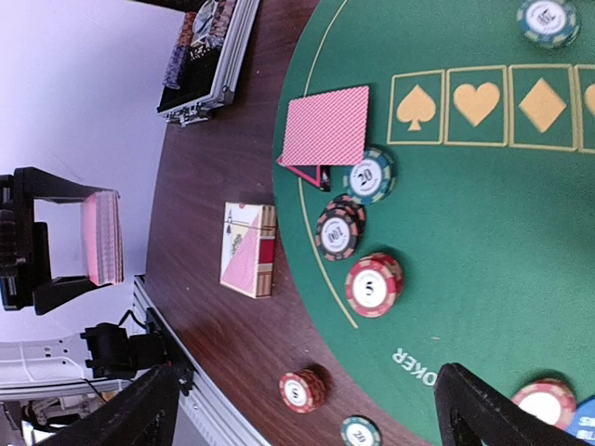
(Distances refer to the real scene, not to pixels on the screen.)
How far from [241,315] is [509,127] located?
1.042ft

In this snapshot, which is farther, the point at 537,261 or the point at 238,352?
the point at 238,352

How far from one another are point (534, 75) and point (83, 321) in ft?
2.724

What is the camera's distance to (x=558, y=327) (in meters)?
0.133

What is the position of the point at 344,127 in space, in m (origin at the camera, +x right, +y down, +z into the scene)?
(0.033, -0.073, 0.238)

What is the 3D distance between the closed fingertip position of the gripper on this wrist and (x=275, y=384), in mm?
240

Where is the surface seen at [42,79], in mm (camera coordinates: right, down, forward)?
(-470, -256, 395)

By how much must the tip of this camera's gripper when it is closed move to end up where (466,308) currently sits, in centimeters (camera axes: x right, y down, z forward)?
(10.2, 0.1, 8.4)

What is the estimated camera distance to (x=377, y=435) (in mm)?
210

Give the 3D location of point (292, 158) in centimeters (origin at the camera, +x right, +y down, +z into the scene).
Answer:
(-0.9, -5.5, 27.7)

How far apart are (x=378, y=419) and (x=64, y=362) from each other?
1.419 ft

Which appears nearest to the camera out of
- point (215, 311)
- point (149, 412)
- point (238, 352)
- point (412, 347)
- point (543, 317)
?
point (149, 412)

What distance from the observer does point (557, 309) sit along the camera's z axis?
5.32 inches

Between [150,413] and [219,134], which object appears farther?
[219,134]

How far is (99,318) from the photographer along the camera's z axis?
1.953 ft

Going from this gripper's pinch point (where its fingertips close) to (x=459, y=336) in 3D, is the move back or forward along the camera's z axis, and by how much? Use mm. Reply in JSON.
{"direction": "forward", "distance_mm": 85}

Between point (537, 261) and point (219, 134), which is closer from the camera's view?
point (537, 261)

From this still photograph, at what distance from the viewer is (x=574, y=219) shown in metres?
0.132

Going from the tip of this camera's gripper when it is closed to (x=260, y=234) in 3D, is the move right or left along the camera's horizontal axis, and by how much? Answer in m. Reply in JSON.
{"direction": "left", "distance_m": 0.041}

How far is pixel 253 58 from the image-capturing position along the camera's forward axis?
35.7 cm

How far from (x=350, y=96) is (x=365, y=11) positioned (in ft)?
0.301

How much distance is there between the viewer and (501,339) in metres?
0.157

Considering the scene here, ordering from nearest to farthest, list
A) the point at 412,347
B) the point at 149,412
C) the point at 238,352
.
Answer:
the point at 149,412
the point at 412,347
the point at 238,352

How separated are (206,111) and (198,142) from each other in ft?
0.195

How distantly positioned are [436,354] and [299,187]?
0.180 m

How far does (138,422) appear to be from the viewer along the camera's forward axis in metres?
0.067

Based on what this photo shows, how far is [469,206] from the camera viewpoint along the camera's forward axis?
17.9 centimetres
